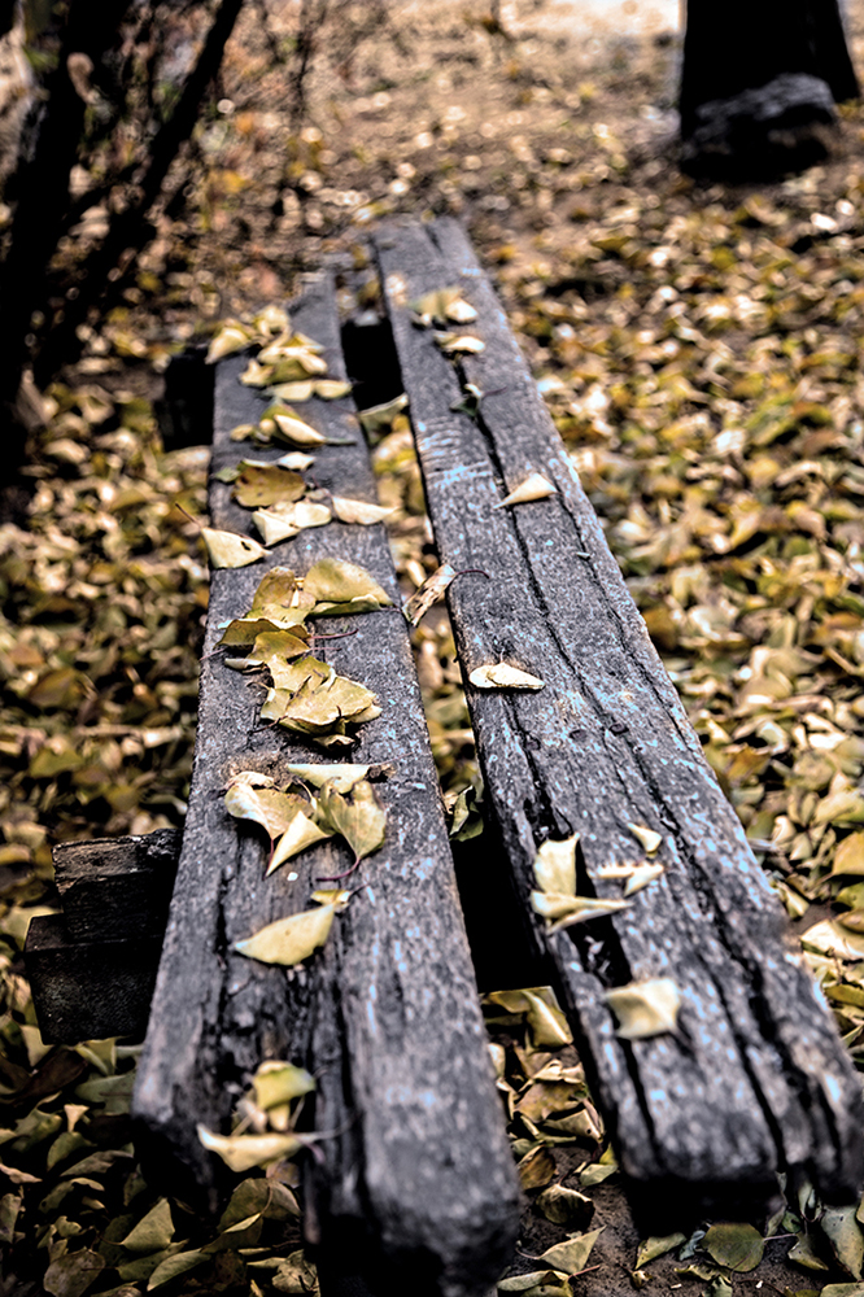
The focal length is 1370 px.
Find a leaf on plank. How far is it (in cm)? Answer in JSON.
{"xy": [252, 1148], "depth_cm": 66.6}
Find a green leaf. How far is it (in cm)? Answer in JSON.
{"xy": [288, 937], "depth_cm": 74.1}
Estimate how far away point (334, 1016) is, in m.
0.711
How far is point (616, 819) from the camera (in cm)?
78.4
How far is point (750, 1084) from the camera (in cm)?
66.4
